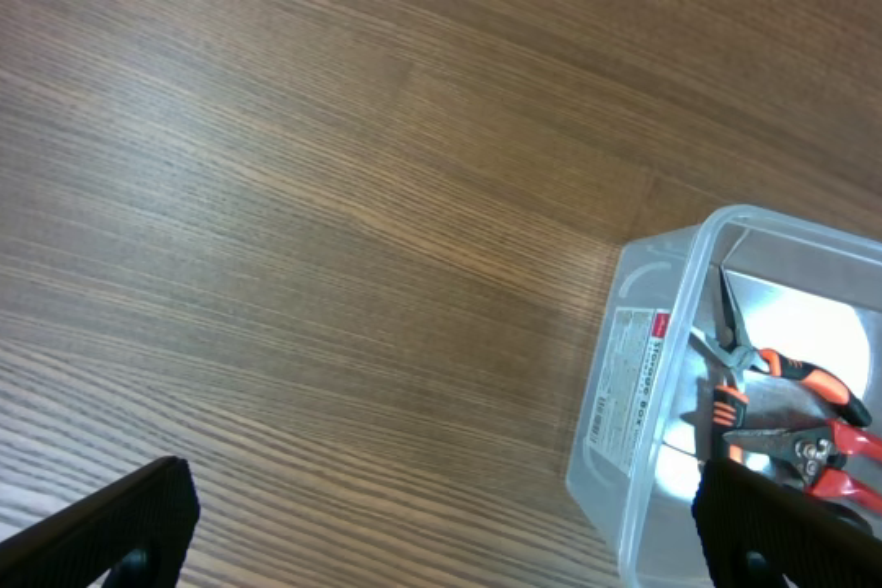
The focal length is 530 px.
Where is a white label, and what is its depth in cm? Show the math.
Position in the image: (629, 360)
Opposite edges: (608, 459), (643, 308)
Apparent size = sqrt((643 - 608)**2 + (459 - 308)**2) = 155 px
Physical size ~ 7.9 cm
Distance from the camera = focal length * physical size / apparent size = 530 * 7.9 / 155 = 27.0 cm
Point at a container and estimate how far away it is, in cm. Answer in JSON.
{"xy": [858, 304], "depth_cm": 35.9}
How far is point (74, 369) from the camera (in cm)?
28.1
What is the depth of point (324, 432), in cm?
30.4
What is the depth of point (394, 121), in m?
0.304
